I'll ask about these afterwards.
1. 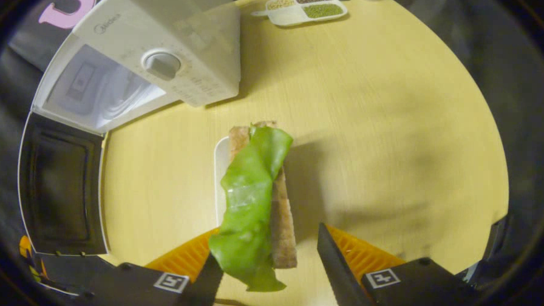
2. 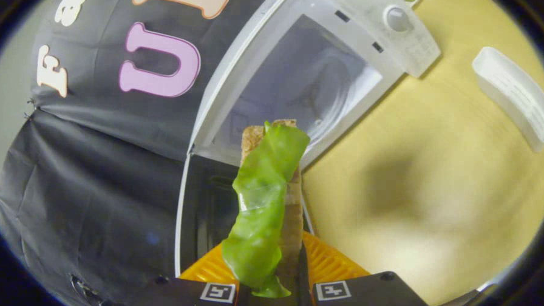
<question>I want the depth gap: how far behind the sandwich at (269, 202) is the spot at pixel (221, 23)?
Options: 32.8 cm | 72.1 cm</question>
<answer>32.8 cm</answer>
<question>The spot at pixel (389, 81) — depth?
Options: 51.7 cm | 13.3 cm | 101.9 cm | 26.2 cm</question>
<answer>26.2 cm</answer>
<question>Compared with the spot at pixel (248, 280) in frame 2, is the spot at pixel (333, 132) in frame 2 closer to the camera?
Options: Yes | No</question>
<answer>No</answer>
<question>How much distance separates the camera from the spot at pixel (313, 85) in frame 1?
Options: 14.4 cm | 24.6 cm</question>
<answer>24.6 cm</answer>
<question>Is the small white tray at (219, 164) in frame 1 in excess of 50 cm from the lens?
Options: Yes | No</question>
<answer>No</answer>
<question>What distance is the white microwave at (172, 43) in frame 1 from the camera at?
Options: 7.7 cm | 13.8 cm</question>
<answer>13.8 cm</answer>
